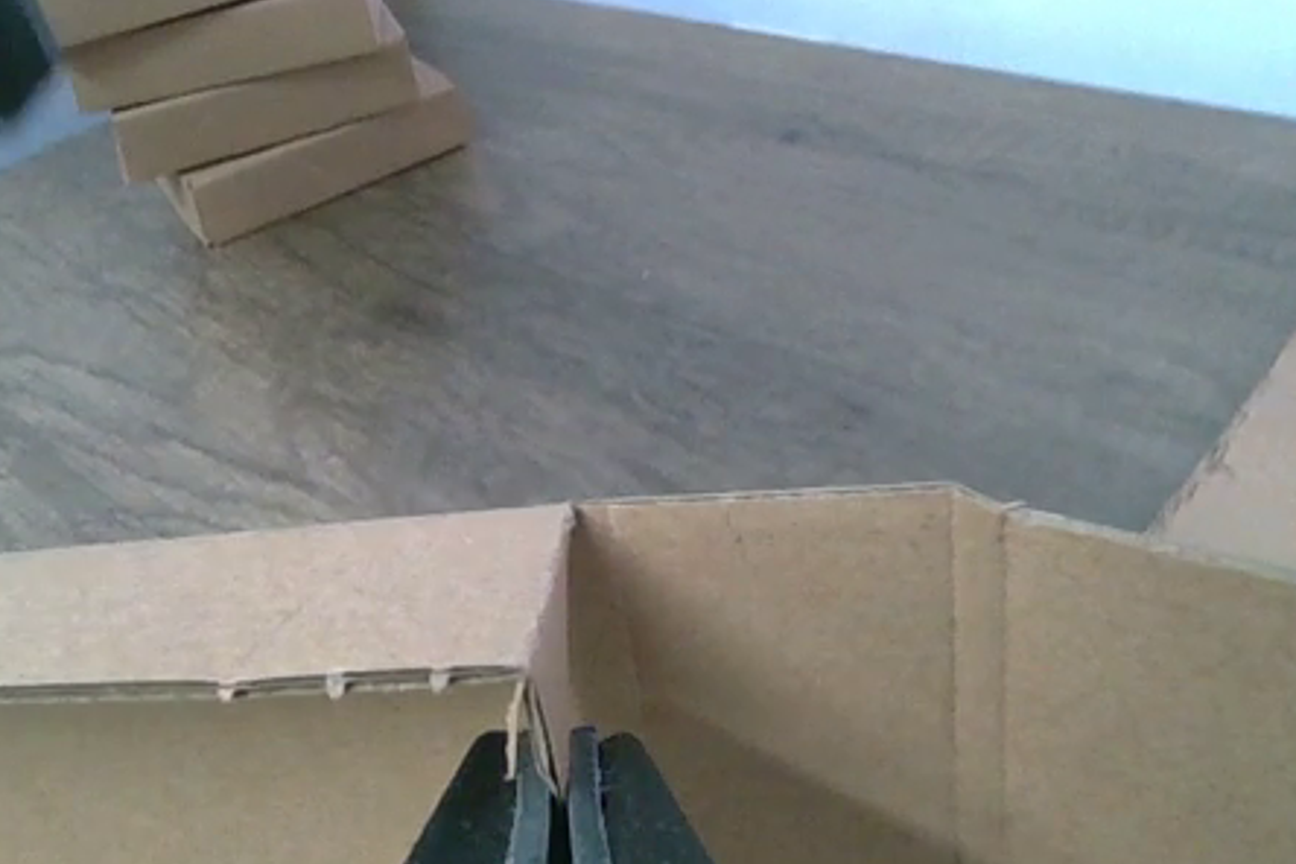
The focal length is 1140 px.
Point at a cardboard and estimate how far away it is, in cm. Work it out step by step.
Position in the image: (232, 199)
Endpoints: (185, 221), (460, 94)
Span in pixels = √((460 − 185)² + (221 − 94)²) = 303 px
Physical span ≈ 13.9 cm
Depth = focal length × physical span / span in pixels = 1140 × 13.9 / 303 = 52.3 cm
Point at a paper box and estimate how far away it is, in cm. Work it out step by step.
Position in the image: (211, 126)
Endpoints: (121, 161), (408, 53)
Span in pixels = √((408 − 121)² + (161 − 53)²) = 307 px
Physical span ≈ 13.4 cm
Depth = focal length × physical span / span in pixels = 1140 × 13.4 / 307 = 49.8 cm
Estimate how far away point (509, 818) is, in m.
0.077
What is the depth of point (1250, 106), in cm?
48.2
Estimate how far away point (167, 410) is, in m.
0.419
